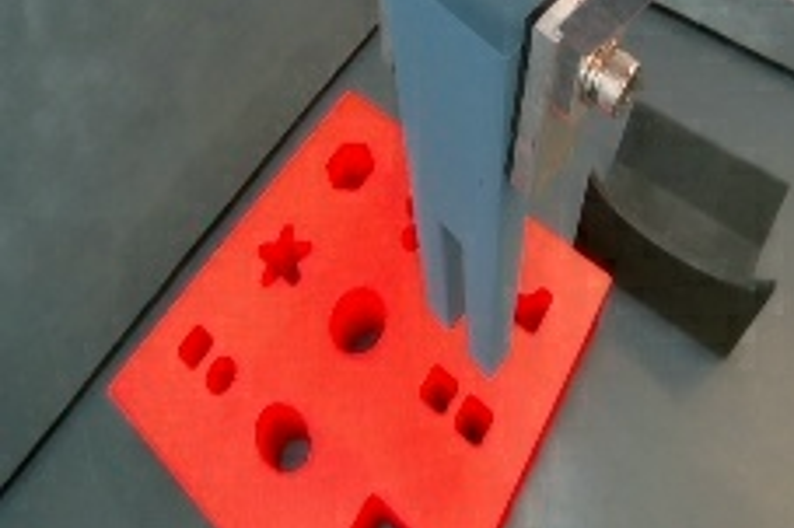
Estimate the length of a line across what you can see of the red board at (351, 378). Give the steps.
True span ≈ 22.7 cm
Opposite edges: (203, 267), (511, 498)
Span in pixels = √((511 − 203)² + (498 − 267)²) = 385 px
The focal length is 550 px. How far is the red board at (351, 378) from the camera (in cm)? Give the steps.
Depth = focal length × true span ÷ span in pixels = 550 × 22.7 ÷ 385 = 32.4 cm
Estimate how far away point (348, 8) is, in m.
0.517
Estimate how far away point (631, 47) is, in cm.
50.8
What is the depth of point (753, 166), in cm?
40.3
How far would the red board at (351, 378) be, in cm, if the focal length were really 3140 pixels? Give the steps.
Depth = focal length × true span ÷ span in pixels = 3140 × 22.7 ÷ 385 = 185.1 cm
